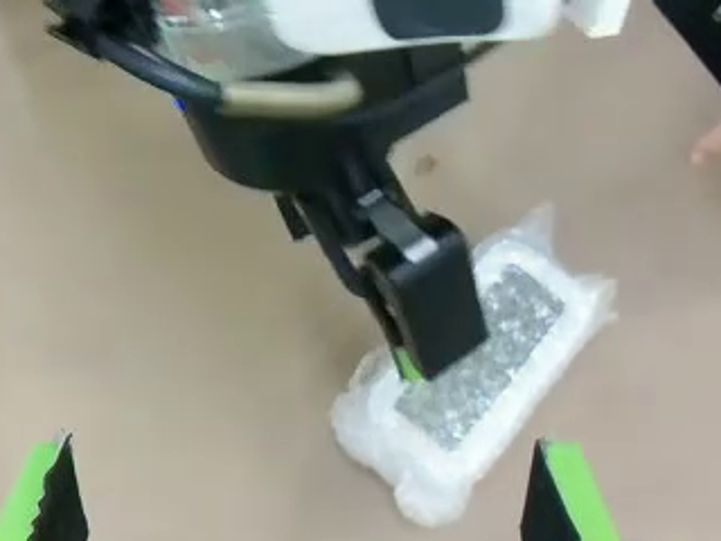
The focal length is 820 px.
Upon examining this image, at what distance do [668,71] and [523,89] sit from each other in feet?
0.394

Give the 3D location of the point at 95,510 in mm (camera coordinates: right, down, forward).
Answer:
(-152, 143, 446)

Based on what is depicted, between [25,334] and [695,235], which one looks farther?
[695,235]

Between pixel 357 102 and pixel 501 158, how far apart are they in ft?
1.126

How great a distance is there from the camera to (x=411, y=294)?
0.242m

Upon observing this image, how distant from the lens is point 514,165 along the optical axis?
540 millimetres

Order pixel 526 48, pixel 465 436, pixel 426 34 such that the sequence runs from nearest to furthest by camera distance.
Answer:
pixel 426 34
pixel 465 436
pixel 526 48

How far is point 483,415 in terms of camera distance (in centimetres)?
42.5

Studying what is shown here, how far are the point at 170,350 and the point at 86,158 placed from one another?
0.152m

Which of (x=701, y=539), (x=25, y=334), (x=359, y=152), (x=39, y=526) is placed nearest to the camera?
(x=39, y=526)

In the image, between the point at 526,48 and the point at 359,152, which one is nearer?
the point at 359,152

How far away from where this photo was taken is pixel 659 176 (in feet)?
1.778

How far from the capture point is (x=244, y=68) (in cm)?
19.7

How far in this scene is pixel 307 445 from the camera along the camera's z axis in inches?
18.36

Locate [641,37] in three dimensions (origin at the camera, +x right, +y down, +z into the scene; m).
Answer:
(0.220, -0.175, 0.586)

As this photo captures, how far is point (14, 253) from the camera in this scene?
1.653ft

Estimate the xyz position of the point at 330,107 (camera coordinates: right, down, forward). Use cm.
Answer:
(-0.8, -4.2, 20.9)

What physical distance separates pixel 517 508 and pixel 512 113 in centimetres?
26.5

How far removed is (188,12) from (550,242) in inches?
12.95

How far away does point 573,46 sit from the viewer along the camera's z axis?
0.581 meters

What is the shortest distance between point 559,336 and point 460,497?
0.103 meters

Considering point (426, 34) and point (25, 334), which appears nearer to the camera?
point (426, 34)

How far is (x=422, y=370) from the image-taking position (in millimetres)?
272
